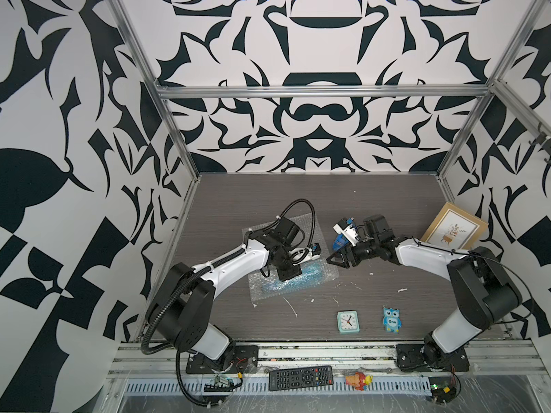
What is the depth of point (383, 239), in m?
0.746
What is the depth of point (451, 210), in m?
0.905
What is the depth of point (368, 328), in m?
0.814
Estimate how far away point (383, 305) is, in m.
0.858
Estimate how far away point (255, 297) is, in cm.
84.2
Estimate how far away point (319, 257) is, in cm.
80.6
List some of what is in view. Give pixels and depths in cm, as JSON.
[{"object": "blue owl figurine", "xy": [392, 320], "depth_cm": 81.2}, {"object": "small teal alarm clock", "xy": [347, 319], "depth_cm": 80.7}]
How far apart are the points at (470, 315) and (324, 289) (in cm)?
47.5
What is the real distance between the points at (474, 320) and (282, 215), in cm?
48.8
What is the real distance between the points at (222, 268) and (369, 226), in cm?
44.1
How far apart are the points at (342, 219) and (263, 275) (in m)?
0.294
